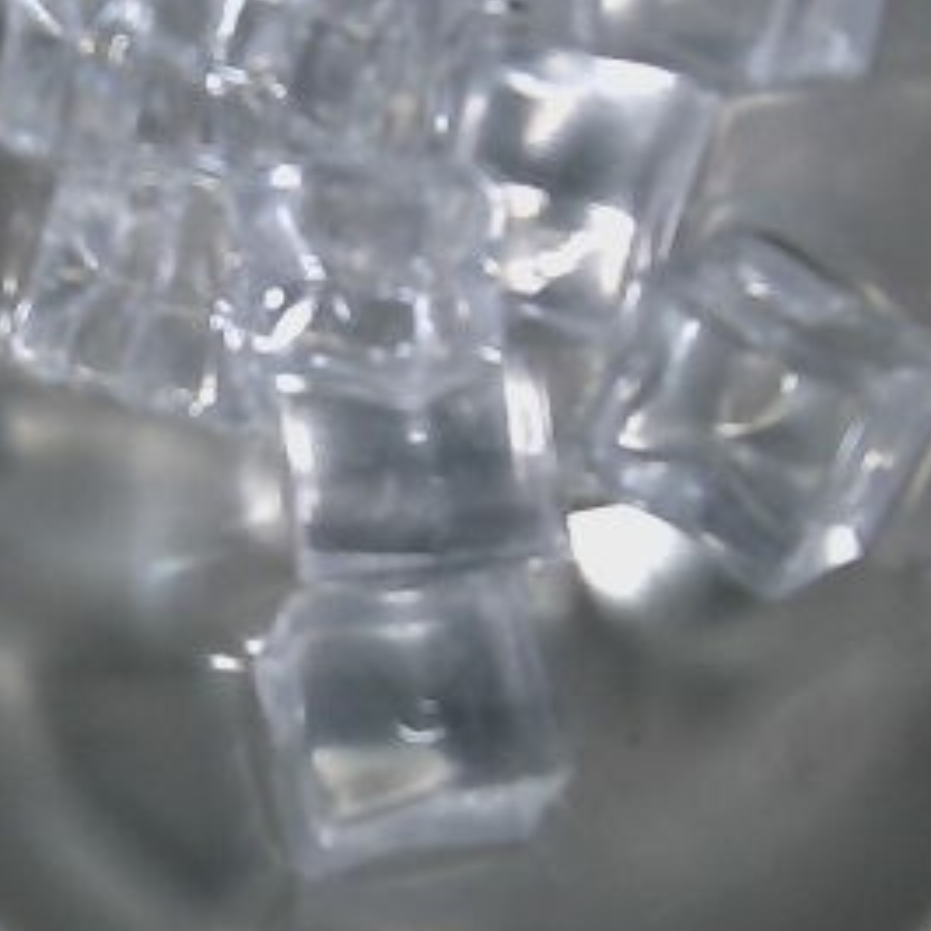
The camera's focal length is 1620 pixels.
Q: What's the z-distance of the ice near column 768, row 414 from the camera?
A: 0.141 meters
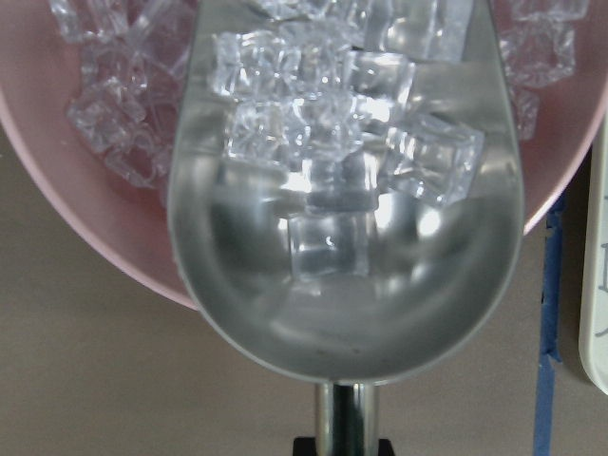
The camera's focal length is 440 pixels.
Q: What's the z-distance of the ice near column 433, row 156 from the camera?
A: 0.137 meters
